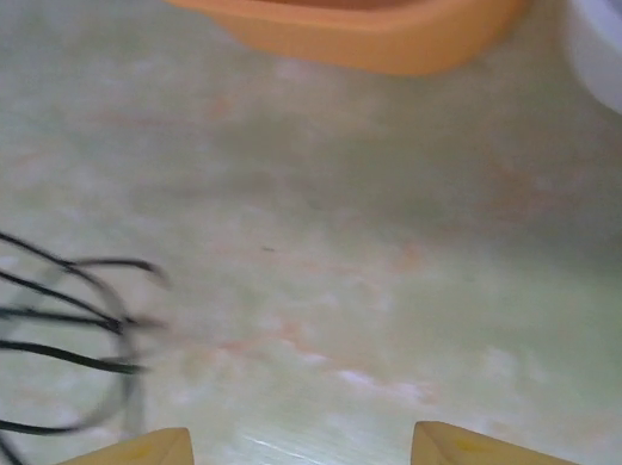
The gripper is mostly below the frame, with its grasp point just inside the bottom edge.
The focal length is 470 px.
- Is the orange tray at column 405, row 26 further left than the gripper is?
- no
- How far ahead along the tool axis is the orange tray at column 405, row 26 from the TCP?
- Still 3.3 inches.
